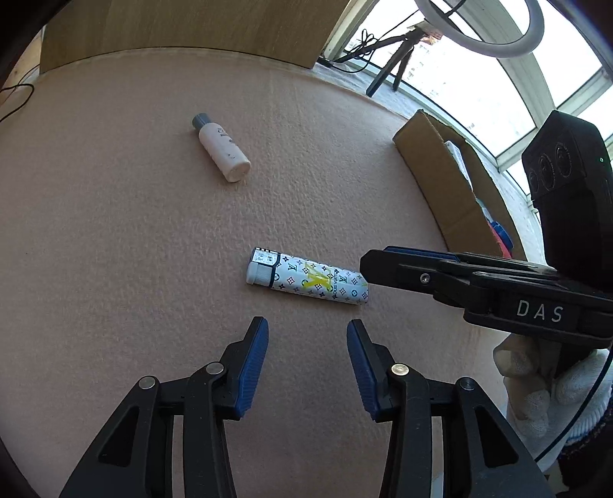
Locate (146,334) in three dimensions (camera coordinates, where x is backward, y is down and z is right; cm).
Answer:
(-10.2, 4.0, -8.7)

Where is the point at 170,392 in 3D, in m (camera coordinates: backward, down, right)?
(-0.065, 0.047, -0.050)

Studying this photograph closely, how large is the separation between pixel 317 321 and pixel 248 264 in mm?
57

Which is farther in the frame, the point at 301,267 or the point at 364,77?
the point at 364,77

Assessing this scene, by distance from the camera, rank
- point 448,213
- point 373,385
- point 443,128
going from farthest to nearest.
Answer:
point 443,128 → point 448,213 → point 373,385

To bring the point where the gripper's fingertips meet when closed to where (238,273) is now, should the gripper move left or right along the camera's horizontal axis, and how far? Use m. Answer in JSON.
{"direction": "left", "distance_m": 0.041}

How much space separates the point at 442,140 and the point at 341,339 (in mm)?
251

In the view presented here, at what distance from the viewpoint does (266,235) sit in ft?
0.51

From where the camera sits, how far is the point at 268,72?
244 millimetres

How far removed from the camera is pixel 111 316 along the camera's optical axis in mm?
95

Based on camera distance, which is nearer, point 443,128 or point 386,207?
point 386,207

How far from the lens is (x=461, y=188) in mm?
215

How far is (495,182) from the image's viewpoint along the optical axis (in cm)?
60.6

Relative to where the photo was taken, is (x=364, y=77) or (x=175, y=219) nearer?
(x=175, y=219)

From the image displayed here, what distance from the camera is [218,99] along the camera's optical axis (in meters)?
0.19

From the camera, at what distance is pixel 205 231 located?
13.7 cm

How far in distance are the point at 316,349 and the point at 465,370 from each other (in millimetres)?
183

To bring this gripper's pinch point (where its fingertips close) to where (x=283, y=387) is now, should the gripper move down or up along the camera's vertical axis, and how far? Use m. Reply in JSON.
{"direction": "down", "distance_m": 0.038}

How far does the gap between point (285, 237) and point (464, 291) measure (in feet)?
0.38

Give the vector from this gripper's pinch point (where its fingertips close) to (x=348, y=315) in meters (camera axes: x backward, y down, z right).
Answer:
(-0.028, 0.003, 0.028)

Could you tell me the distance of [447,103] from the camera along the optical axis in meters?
0.53

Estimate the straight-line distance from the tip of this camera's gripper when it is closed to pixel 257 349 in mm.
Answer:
41

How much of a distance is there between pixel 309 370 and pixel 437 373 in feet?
0.42

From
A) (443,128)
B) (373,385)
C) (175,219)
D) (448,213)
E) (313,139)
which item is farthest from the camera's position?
(443,128)

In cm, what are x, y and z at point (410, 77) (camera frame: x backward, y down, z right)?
(-45.5, -50.6, 28.3)

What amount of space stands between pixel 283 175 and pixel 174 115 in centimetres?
12.1

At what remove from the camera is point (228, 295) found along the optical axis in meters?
0.13
